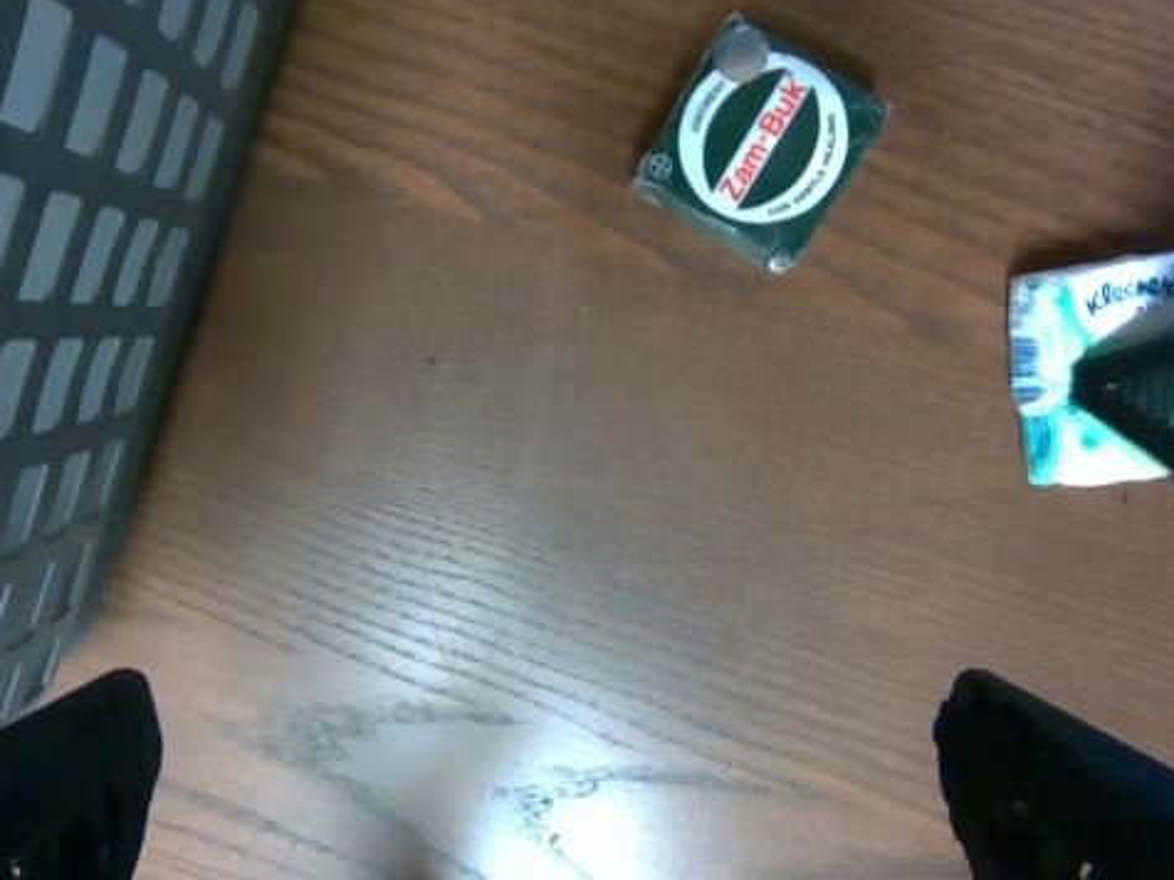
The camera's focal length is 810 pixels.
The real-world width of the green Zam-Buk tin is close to 6.1 centimeters.
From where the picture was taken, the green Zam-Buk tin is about 26.3 centimeters away.
